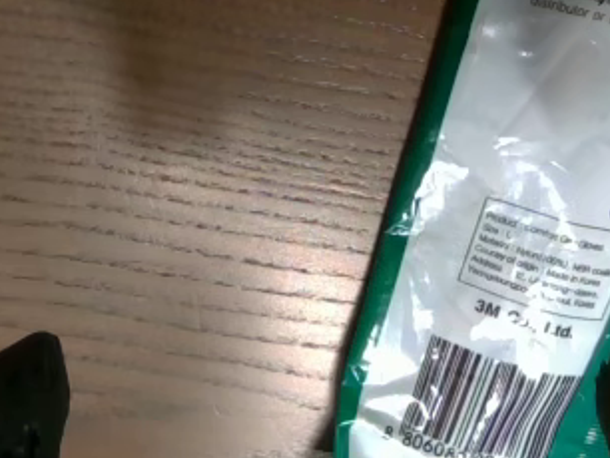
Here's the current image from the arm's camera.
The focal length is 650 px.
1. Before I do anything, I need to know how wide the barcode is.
0.035 m.
